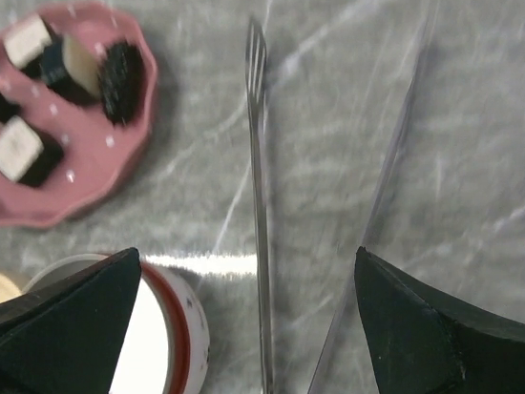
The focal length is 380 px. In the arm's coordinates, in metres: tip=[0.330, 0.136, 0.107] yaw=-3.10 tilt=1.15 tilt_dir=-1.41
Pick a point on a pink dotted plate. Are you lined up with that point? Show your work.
Pink dotted plate: at (103, 152)
Where the gripper would land if lowered straight down: (291, 279)
Error right in the picture ≈ -0.142 m
Error up in the picture ≈ 0.098 m
Picture right, in the arm's axes = (cos(yaw), sin(yaw)) = (cos(-3.10), sin(-3.10)) = (-0.999, -0.042)
Picture up, in the arm's axes = (-sin(yaw), cos(yaw)) = (0.042, -0.999)
Move = error right · picture right + error up · picture up = -0.142 · (-0.999, -0.042) + 0.098 · (0.042, -0.999) = (0.146, -0.092) m
New position = tip + move = (0.330, 0.136) + (0.146, -0.092) = (0.476, 0.044) m
Length of the move = √(0.146² + (-0.092)²) = 0.173 m
Lined up (within 0.02 m)? 0.173 ≥ 0.02, so no
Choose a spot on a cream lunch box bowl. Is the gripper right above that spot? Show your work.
Cream lunch box bowl: at (178, 341)
Where the gripper would land if lowered straight down: (291, 279)
Error right in the picture ≈ -0.052 m
Error up in the picture ≈ -0.036 m
Picture right, in the arm's axes = (cos(yaw), sin(yaw)) = (cos(-3.10), sin(-3.10)) = (-0.999, -0.042)
Picture up, in the arm's axes = (-sin(yaw), cos(yaw)) = (0.042, -0.999)
Move = error right · picture right + error up · picture up = -0.052 · (-0.999, -0.042) + (-0.036) · (0.042, -0.999) = (0.050, 0.038) m
New position = tip + move = (0.330, 0.136) + (0.050, 0.038) = (0.380, 0.174) m
Length of the move = √(0.050² + 0.038²) = 0.063 m
Lined up (within 0.02 m)? 0.063 ≥ 0.02, so no
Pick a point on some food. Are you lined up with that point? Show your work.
Food: at (25, 155)
Where the gripper would land if lowered straight down: (291, 279)
Error right in the picture ≈ -0.188 m
Error up in the picture ≈ 0.090 m
Picture right, in the arm's axes = (cos(yaw), sin(yaw)) = (cos(-3.10), sin(-3.10)) = (-0.999, -0.042)
Picture up, in the arm's axes = (-sin(yaw), cos(yaw)) = (0.042, -0.999)
Move = error right · picture right + error up · picture up = -0.188 · (-0.999, -0.042) + 0.090 · (0.042, -0.999) = (0.192, -0.082) m
New position = tip + move = (0.330, 0.136) + (0.192, -0.082) = (0.522, 0.054) m
Length of the move = √(0.192² + (-0.082)²) = 0.209 m
Lined up (within 0.02 m)? 0.209 ≥ 0.02, so no
